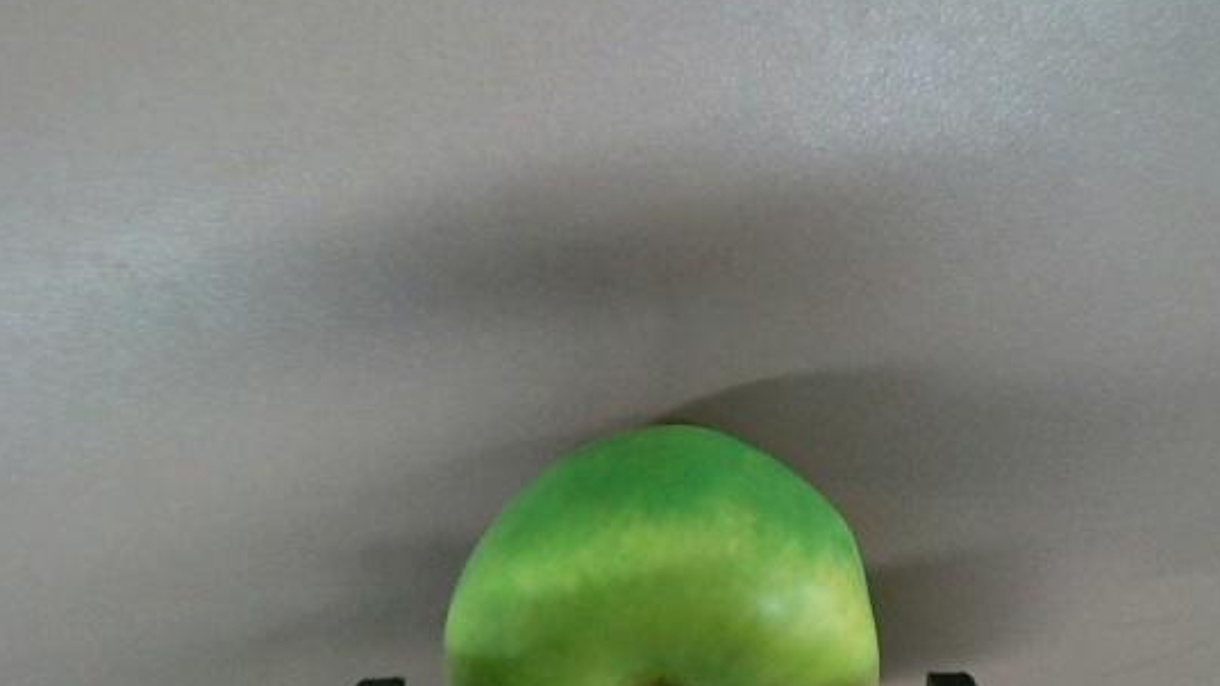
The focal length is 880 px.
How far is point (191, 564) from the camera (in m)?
0.210
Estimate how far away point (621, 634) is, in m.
0.140
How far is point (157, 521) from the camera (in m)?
0.208
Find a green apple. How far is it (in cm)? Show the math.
Pixel: (662, 630)
Opposite edges: (448, 683), (874, 636)
Apparent size = sqrt((874 - 448)^2 + (683 - 636)^2) = 429 px
Actual size: about 7.5 cm
Depth = focal length * actual size / apparent size = 880 * 7.5 / 429 = 15.4 cm
